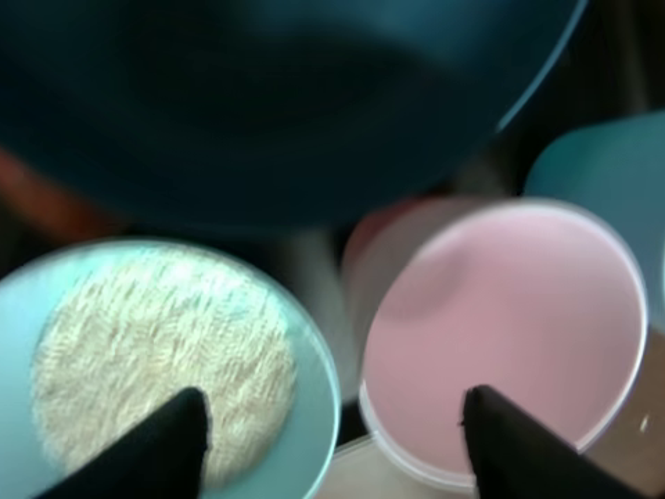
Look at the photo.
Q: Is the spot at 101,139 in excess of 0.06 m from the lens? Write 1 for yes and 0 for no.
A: 1
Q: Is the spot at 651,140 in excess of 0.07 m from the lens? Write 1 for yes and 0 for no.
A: 1
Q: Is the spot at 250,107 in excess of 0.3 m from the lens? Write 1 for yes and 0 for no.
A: 0
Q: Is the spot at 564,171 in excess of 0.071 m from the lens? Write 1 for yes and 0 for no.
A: 1
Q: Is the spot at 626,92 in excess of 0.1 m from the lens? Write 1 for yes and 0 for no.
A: 1
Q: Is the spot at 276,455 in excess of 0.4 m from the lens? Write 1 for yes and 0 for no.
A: 0
